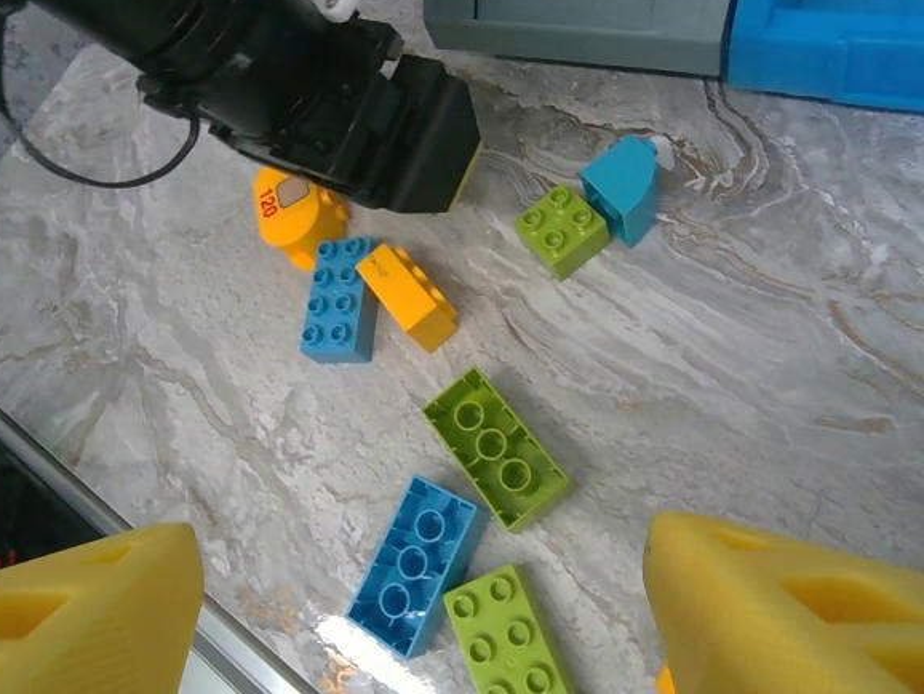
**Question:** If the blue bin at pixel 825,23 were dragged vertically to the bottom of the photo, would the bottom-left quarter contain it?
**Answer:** No

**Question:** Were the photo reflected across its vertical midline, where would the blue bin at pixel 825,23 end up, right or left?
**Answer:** Left

